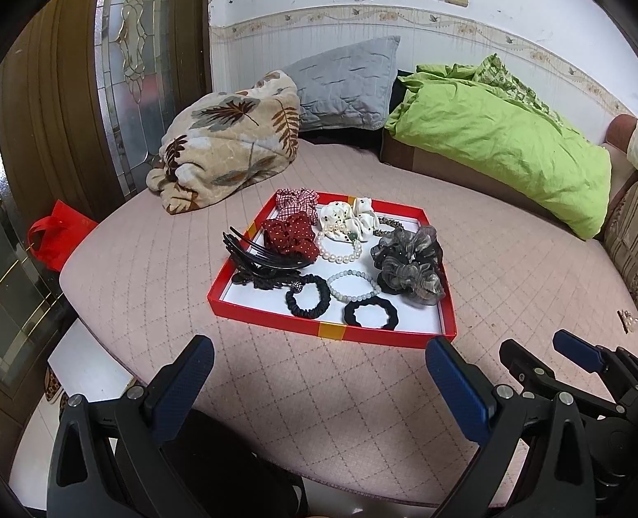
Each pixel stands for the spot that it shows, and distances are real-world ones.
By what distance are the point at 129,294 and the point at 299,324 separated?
25.9 cm

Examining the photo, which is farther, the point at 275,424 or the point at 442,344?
the point at 275,424

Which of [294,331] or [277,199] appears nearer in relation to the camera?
[294,331]

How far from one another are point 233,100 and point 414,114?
0.437 meters

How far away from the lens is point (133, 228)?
0.414 m

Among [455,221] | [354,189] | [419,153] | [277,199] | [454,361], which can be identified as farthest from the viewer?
[419,153]

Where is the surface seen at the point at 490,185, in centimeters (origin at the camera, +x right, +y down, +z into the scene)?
(48.3, -21.1, 57.7)

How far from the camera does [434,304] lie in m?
0.257

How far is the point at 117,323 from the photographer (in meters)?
0.254

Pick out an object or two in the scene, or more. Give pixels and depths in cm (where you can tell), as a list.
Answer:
- pale bead bracelet (350, 287)
- red tray (257, 313): 24.8 cm
- grey scrunchie (409, 263): 27.4 cm
- pearl bracelet (339, 249)

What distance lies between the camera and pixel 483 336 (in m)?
0.252

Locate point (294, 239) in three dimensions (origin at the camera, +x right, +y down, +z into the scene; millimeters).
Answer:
(-31, -25, 327)

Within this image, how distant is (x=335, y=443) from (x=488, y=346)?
207mm

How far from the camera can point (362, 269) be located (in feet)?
1.070

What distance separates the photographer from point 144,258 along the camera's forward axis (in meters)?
0.343

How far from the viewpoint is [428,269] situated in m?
0.276

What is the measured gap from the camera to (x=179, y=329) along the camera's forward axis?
10.00 inches

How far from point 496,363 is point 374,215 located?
0.879 ft
